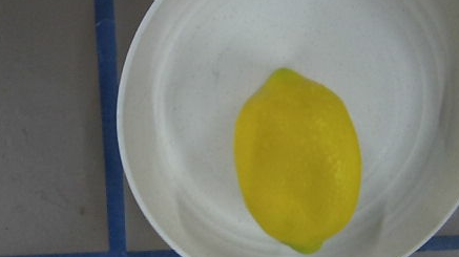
[INFO] object width the lemon at [297, 157] (inches): 2.5
[INFO] depth of the lemon at [297, 157] (inches): 8.9
[INFO] the lemon at [297, 157] end-to-end length (inches): 3.6
